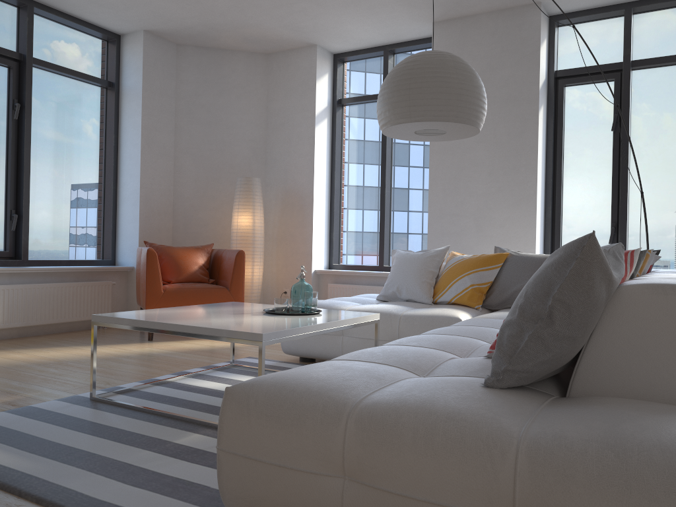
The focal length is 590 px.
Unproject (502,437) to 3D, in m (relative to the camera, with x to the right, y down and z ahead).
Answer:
(0.36, 0.40, 1.27)

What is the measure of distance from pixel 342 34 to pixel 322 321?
13.0 ft

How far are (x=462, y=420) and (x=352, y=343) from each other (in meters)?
2.55

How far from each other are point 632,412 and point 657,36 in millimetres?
4801

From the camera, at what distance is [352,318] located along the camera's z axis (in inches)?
121

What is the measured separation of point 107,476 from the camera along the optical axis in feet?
6.49

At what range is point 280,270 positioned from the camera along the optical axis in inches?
254

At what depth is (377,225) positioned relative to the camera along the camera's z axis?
6.37 m

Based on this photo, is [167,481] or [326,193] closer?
[167,481]

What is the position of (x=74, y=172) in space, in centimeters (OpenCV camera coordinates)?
(-261, -80, 580)

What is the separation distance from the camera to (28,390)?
318 centimetres

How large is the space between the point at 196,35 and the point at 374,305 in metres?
3.75

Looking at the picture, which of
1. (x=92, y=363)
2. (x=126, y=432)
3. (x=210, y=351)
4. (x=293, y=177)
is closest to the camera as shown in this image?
(x=126, y=432)

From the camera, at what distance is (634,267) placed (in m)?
2.08

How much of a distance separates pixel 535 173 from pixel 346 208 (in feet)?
7.22

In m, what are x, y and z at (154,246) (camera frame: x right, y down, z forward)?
(-1.71, -0.06, 5.47)

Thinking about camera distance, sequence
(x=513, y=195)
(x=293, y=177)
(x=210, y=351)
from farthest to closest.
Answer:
(x=293, y=177)
(x=513, y=195)
(x=210, y=351)

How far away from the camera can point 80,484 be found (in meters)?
1.91

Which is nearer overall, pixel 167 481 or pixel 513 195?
pixel 167 481

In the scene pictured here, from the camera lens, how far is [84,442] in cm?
232

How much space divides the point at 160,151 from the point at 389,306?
3.43 m

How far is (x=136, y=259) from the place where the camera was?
5479 mm

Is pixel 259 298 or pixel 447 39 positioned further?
pixel 259 298
